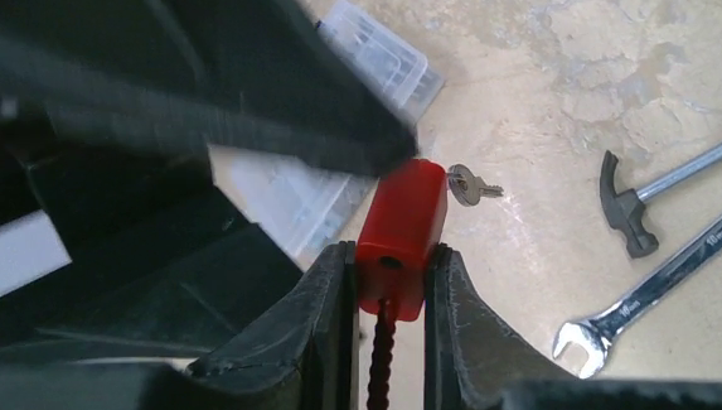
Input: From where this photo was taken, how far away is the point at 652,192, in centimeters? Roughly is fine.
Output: around 30 cm
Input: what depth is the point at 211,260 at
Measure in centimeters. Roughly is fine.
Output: around 18 cm
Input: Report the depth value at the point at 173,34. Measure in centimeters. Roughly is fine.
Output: around 10 cm
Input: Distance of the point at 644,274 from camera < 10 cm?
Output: no
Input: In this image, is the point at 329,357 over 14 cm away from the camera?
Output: no
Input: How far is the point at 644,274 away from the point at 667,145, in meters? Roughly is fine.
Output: around 0.08 m
